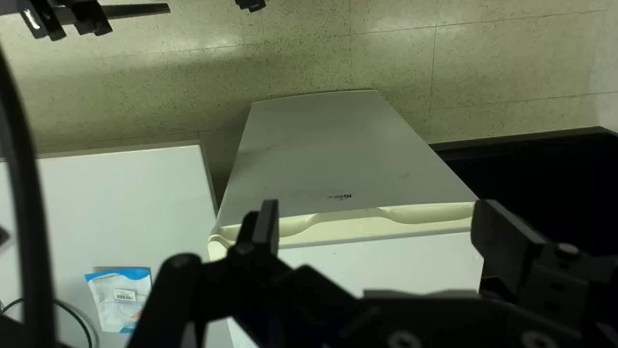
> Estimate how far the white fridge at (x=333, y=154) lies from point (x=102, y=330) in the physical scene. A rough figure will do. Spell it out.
twenty-seven inches
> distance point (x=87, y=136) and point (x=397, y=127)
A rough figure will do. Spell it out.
forty-seven inches
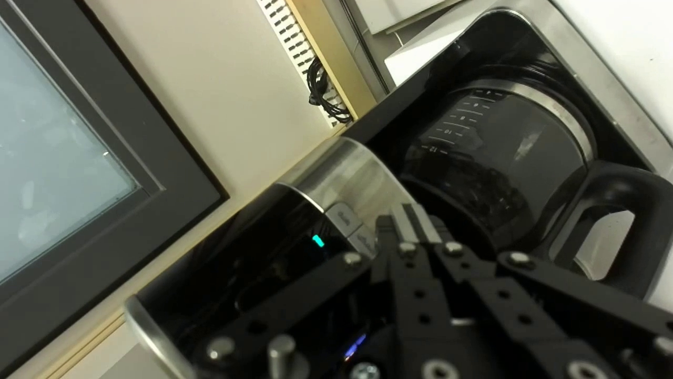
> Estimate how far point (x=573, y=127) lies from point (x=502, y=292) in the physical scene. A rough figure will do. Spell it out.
nine inches
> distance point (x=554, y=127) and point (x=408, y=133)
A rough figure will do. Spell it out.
four inches
